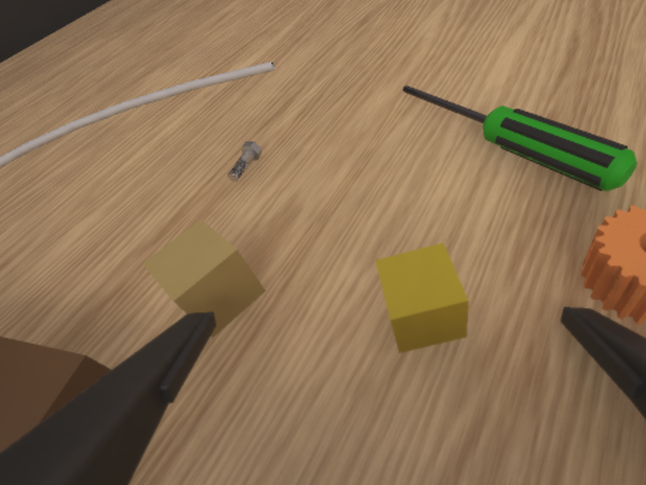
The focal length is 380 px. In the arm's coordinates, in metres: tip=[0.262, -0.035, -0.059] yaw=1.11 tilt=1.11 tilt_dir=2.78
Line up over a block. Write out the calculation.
Block: at (205, 275)
Spot straight below the gripper: (393, 337)
Error right in the picture ~ -0.057 m
Error up in the picture ~ 0.016 m
Picture right, in the arm's axes = (cos(yaw), sin(yaw)) = (cos(1.11), sin(1.11)) = (0.445, 0.896)
Picture up, in the arm's axes = (-sin(yaw), cos(yaw)) = (-0.896, 0.445)
Move = error right * picture right + error up * picture up = -0.057 * (0.445, 0.896) + 0.016 * (-0.896, 0.445) = (-0.040, -0.044) m
Target = tip + move = (0.262, -0.035) + (-0.040, -0.044) = (0.222, -0.079) m
Length of the move = sqrt((-0.040)**2 + (-0.044)**2) = 0.059 m
Lined up before moving (within 0.02 m)? 0.059 >= 0.02, so no
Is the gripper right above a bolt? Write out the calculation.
Bolt: at (246, 160)
Spot straight below the gripper: (393, 337)
Error right in the picture ~ -0.067 m
Error up in the picture ~ 0.106 m
Picture right, in the arm's axes = (cos(yaw), sin(yaw)) = (cos(1.11), sin(1.11)) = (0.445, 0.896)
Picture up, in the arm's axes = (-sin(yaw), cos(yaw)) = (-0.896, 0.445)
Move = error right * picture right + error up * picture up = -0.067 * (0.445, 0.896) + 0.106 * (-0.896, 0.445) = (-0.125, -0.013) m
Target = tip + move = (0.262, -0.035) + (-0.125, -0.013) = (0.137, -0.048) m
Length of the move = sqrt((-0.125)**2 + (-0.013)**2) = 0.126 m
Lined up (within 0.02 m)? 0.126 >= 0.02, so no
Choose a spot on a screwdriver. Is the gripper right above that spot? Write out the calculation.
Screwdriver: at (550, 143)
Spot straight below the gripper: (393, 337)
Error right in the picture ~ 0.068 m
Error up in the picture ~ 0.066 m
Picture right, in the arm's axes = (cos(yaw), sin(yaw)) = (cos(1.11), sin(1.11)) = (0.445, 0.896)
Picture up, in the arm's axes = (-sin(yaw), cos(yaw)) = (-0.896, 0.445)
Move = error right * picture right + error up * picture up = 0.068 * (0.445, 0.896) + 0.066 * (-0.896, 0.445) = (-0.029, 0.090) m
Target = tip + move = (0.262, -0.035) + (-0.029, 0.090) = (0.233, 0.055) m
Length of the move = sqrt((-0.029)**2 + 0.090**2) = 0.095 m
Lined up (within 0.02 m)? 0.095 >= 0.02, so no
